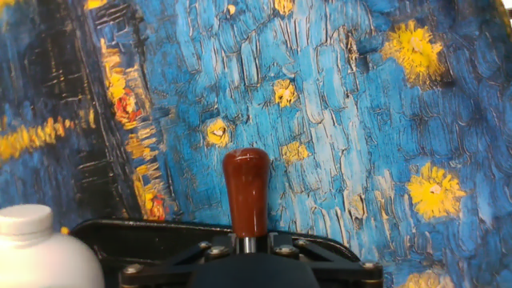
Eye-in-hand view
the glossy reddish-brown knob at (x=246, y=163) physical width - 3.2 cm
